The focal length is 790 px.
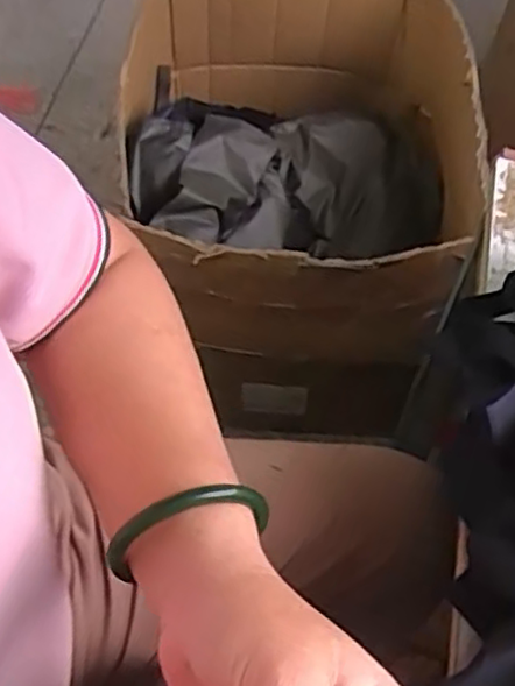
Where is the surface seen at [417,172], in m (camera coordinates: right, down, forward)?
(0.241, -0.257, 1.201)

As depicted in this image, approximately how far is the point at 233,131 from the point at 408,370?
410mm

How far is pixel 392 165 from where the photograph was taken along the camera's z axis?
1.204m

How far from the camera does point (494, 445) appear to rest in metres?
0.469

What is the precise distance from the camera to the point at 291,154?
3.973 ft

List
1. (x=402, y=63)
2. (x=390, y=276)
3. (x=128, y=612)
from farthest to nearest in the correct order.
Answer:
(x=402, y=63) > (x=390, y=276) > (x=128, y=612)

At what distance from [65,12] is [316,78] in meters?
0.965

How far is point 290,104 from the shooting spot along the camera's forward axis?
1398 millimetres

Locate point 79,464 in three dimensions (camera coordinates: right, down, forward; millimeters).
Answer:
(-84, 57, 366)

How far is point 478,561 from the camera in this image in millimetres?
467

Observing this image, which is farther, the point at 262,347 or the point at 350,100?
the point at 350,100

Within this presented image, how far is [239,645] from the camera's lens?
27.1 centimetres

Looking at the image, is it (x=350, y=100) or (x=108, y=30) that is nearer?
(x=350, y=100)

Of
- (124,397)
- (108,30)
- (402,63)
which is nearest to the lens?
(124,397)

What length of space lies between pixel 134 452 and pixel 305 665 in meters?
0.125

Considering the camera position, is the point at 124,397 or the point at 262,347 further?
the point at 262,347

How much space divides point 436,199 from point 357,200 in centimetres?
11.7

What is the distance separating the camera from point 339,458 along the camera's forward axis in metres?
0.636

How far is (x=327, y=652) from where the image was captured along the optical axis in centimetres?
27.6

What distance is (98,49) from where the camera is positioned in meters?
1.958

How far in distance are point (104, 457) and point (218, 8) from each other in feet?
3.456

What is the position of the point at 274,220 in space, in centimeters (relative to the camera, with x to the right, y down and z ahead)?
(2.4, -17.6, 113.2)

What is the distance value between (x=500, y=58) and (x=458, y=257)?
0.649m
